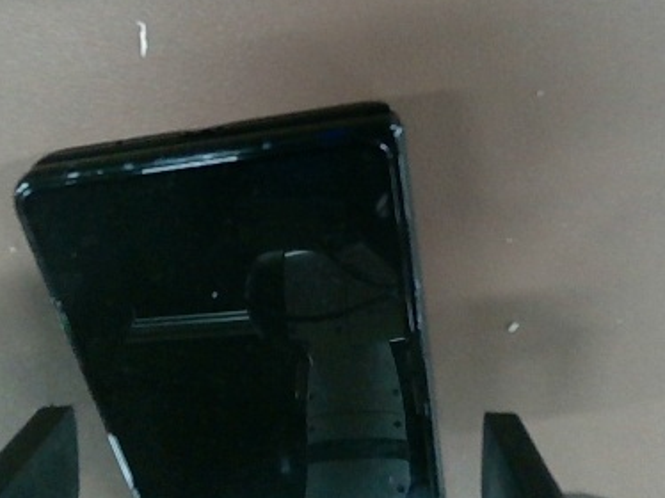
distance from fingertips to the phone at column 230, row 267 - 54 millimetres
